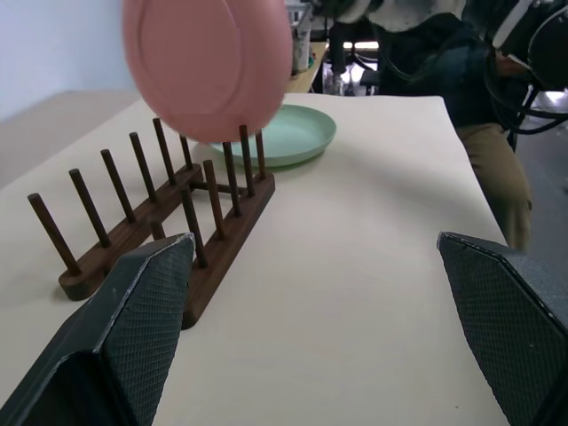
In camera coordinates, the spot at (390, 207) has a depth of 37.3 centimeters.
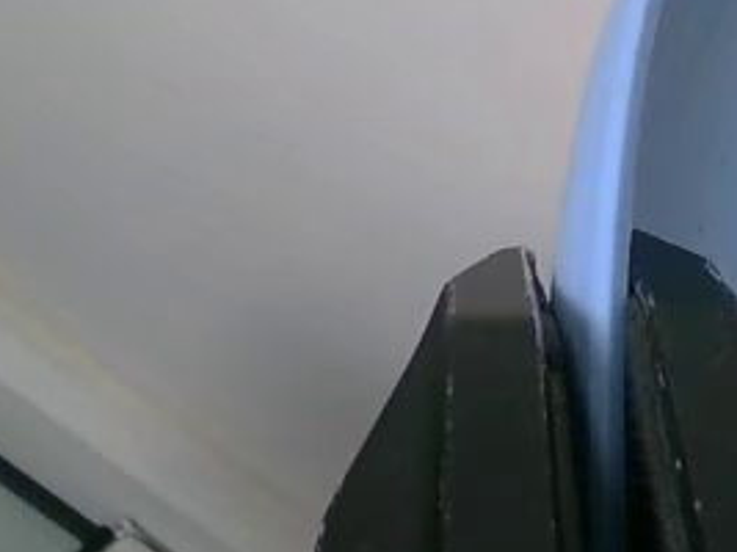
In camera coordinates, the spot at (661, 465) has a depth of 6.7 centimeters.
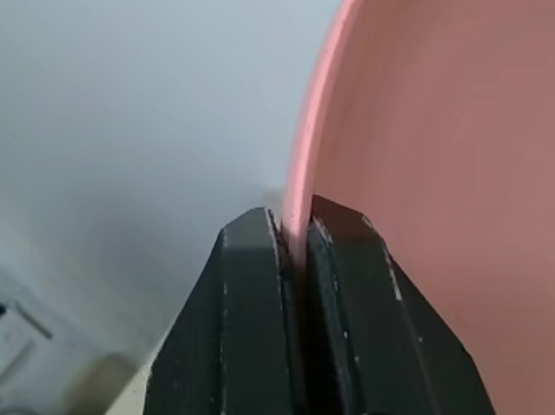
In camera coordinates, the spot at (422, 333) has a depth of 6.9 centimeters.
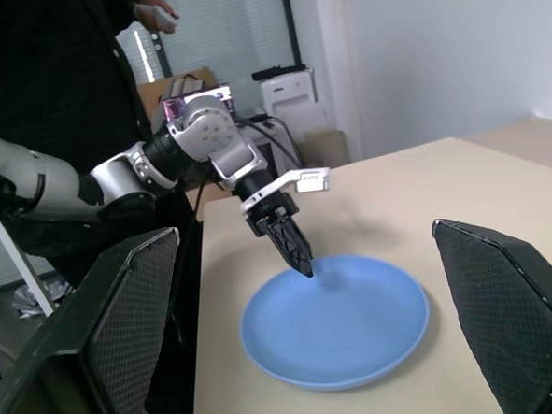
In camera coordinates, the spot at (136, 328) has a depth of 7.0 centimeters.
